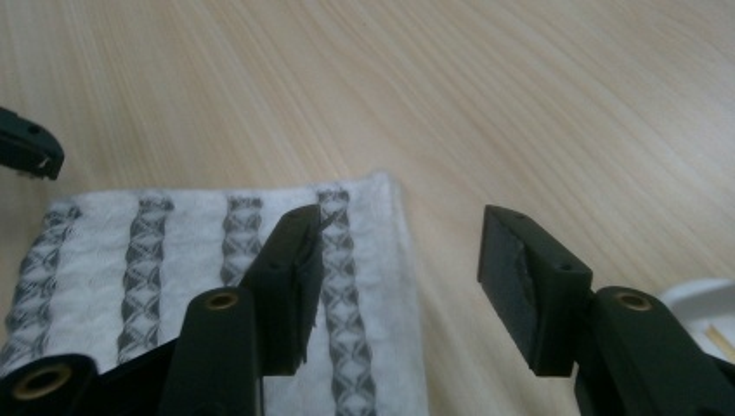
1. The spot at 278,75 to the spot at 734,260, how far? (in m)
0.215 m
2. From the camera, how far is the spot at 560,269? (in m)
0.070 m
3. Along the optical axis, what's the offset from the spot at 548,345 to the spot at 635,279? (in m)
0.073 m
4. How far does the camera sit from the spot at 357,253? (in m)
0.147 m
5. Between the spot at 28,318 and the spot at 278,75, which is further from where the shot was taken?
The spot at 278,75
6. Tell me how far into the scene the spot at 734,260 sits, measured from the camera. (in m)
0.150 m
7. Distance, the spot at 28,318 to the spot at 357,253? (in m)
0.118 m
